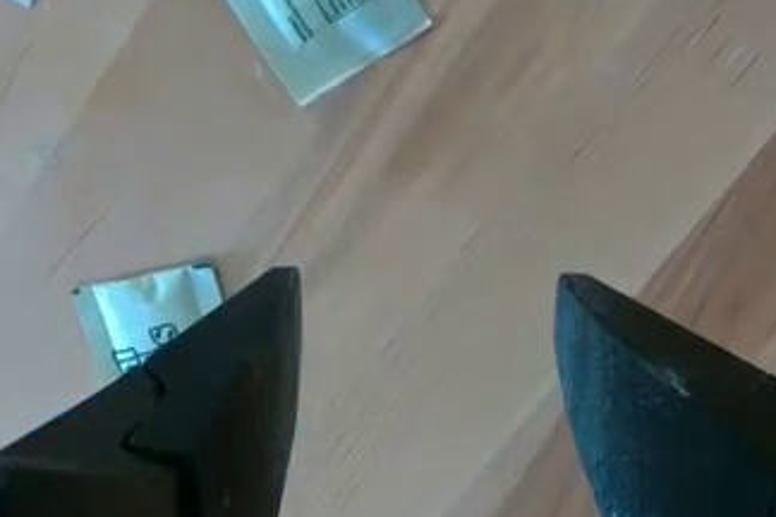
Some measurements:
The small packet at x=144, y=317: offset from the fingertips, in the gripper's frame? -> left by 6.6 centimeters, then down by 4.2 centimeters, then forward by 7.2 centimeters
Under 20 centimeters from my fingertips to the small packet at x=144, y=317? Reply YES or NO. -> YES
